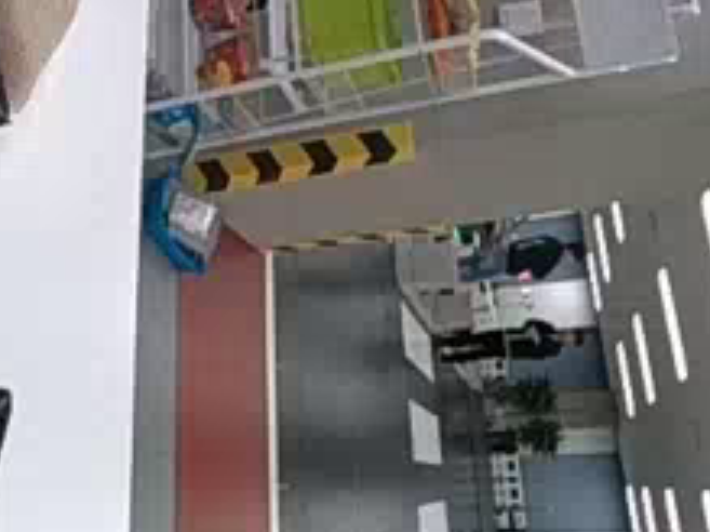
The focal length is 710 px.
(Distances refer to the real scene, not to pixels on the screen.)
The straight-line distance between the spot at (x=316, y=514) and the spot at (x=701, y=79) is 2.53m.
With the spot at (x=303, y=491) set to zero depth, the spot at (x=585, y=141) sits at -1.07m.
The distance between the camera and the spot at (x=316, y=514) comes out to 3.49m.
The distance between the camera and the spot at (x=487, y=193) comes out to 2.60m.
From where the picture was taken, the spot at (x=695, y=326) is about 7.37m away.
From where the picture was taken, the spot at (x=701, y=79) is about 2.04m away.
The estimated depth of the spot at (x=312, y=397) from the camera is 3.70m.
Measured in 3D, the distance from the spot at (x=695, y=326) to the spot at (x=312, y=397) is 5.10m.
